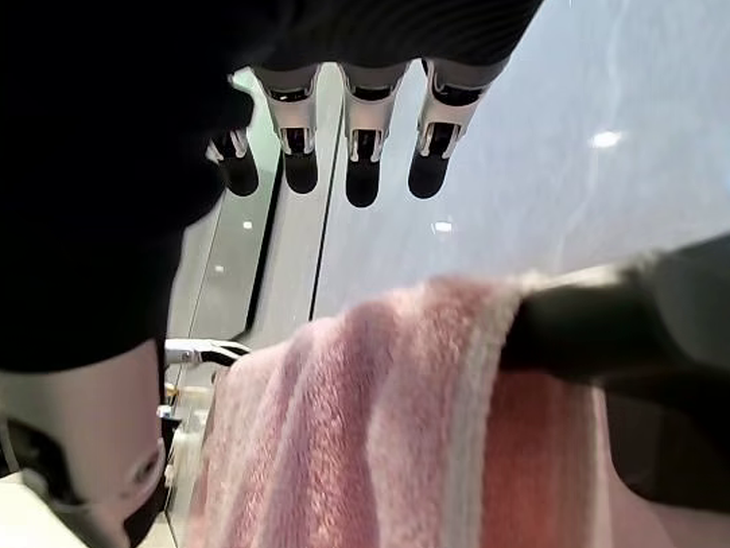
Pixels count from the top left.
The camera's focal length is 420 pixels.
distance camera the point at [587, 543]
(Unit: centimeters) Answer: The depth is 11.0 cm.
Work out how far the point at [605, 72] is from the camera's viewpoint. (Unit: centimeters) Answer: About 23.8 cm.
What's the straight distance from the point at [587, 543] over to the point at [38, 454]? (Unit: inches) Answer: Estimated: 4.9 in.
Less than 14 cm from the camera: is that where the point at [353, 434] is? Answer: Yep
